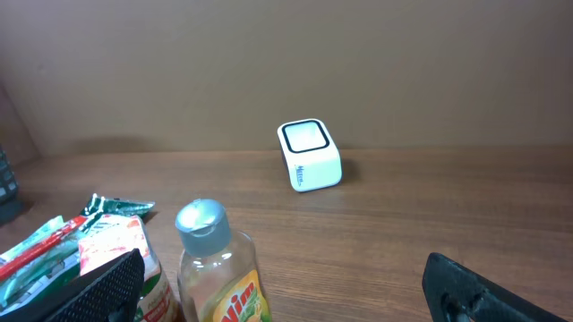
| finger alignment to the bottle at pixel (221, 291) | 4.0 centimeters left, then 8.3 centimeters down |
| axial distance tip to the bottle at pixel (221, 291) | 6.2 centimeters |
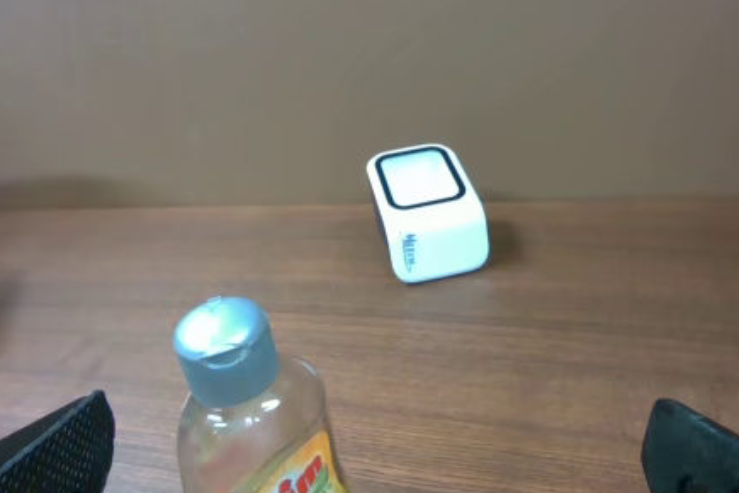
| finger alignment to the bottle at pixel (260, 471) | 4.0 centimeters left, then 8.3 centimeters down |
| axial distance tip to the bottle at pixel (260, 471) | 6.2 centimeters |
